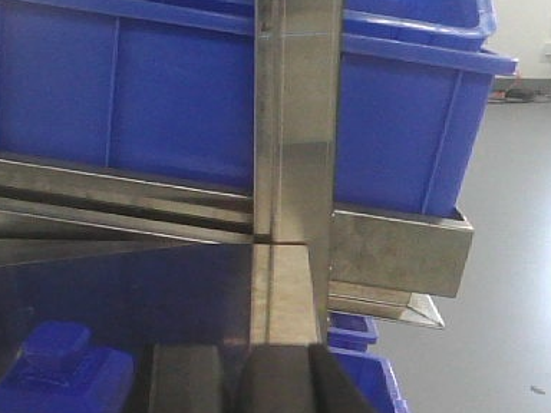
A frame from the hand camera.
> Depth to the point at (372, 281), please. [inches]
About 25.3 in.
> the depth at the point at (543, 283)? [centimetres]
238.8 cm, roughly.
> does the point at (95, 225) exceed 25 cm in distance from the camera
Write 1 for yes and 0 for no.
1
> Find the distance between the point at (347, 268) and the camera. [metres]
The depth is 0.636 m.
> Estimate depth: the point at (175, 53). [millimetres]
The camera is 596 mm from the point at (175, 53).
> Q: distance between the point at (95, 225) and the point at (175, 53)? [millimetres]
About 160 mm, straight-line.
